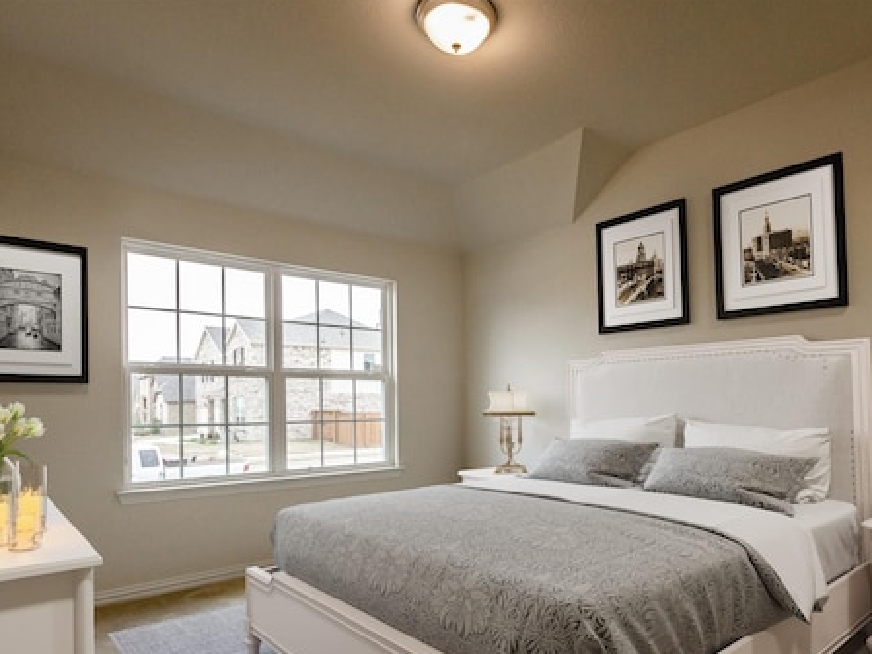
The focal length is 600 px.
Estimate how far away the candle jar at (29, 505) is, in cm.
156.0
